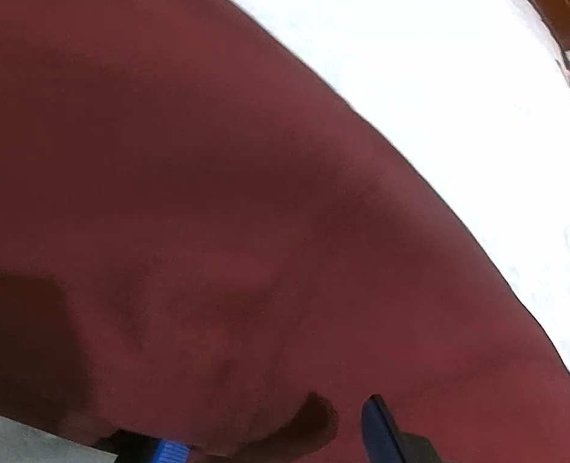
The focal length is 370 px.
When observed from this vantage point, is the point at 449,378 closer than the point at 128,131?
No

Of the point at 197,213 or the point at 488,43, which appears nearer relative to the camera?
the point at 197,213

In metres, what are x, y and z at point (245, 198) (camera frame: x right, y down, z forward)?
(-0.014, -0.012, 0.133)

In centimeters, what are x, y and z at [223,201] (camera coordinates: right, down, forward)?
(-2.1, -1.1, 12.8)

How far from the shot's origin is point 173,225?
0.12m

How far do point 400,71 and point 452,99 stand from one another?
0.251 feet

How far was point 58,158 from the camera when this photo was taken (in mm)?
100

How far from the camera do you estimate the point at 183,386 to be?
0.11m

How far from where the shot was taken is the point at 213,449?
107mm

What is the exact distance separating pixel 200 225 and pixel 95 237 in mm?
35

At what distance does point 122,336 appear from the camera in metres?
0.10

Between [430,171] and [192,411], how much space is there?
21.5 cm

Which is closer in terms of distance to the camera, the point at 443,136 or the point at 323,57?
the point at 323,57

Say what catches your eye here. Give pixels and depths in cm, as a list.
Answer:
- maroon pants (97,167): 10.6 cm
- bed (400,76): 26.0 cm

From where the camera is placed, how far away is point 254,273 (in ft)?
0.43

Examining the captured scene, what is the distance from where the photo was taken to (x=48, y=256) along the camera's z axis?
0.10 m

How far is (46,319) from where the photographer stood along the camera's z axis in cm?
9.0

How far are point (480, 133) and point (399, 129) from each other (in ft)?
0.48
